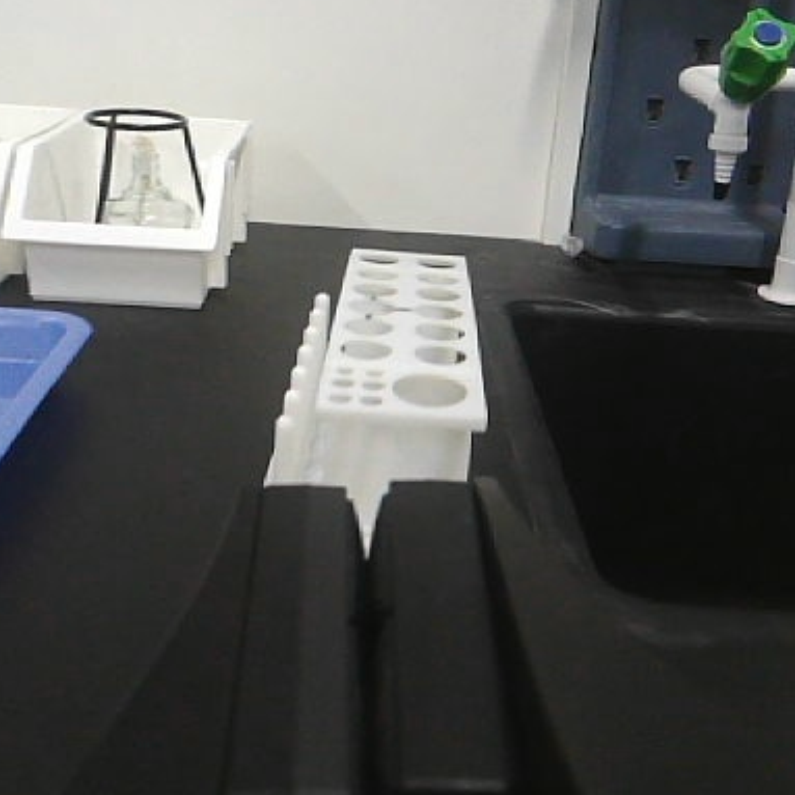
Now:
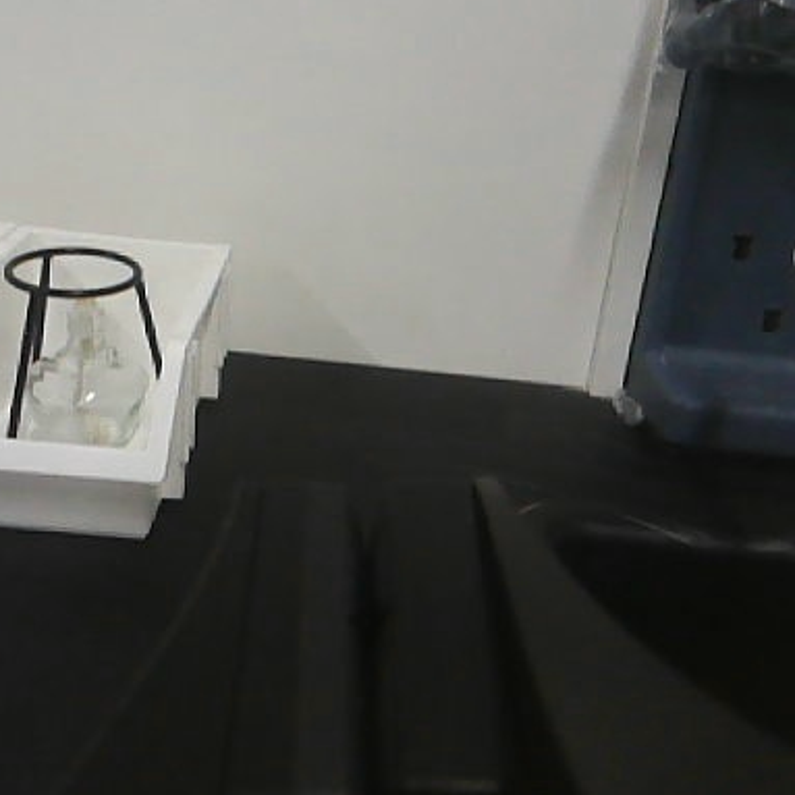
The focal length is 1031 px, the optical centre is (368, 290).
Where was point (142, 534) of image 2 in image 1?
[197, 305]
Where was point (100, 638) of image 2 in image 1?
[174, 348]
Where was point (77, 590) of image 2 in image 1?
[154, 329]
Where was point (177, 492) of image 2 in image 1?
[221, 282]
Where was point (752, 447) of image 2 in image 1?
[667, 256]
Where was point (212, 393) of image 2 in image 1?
[241, 238]
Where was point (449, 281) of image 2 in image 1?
[426, 153]
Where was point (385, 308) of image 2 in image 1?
[375, 179]
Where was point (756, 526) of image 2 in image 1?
[667, 302]
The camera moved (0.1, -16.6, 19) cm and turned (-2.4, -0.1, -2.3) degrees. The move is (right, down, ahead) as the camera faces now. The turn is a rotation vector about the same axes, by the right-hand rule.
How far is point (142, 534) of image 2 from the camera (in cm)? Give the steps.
In image 1: (197, 305)
Lens distortion: small
Without the rotation = (197, 305) rotated by (2.4, 0.1, 2.3) degrees = (199, 255)
Disparity in y = 255 - 534 = -279 px
Pixels from centre = 255 - 290 = -35 px
Depth = (focal length · move down - pixels from centre · move ahead) / disparity = (1031 · (-16.6) - (-35) · 19) / (-279) = (-17114.6 - (-665)) / (-279) = -16449.6 / (-279) = 59.0 cm
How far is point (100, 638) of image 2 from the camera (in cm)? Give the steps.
In image 1: (174, 348)
Lens distortion: small
Without the rotation = (174, 348) rotated by (2.4, 0.1, 2.3) degrees = (175, 297)
Disparity in y = 297 - 638 = -341 px
Pixels from centre = 297 - 290 = 7 px
Depth = (focal length · move down - pixels from centre · move ahead) / disparity = (1031 · (-16.6) - 7 · 19) / (-341) = (-17114.6 - 133) / (-341) = -17247.6 / (-341) = 50.6 cm
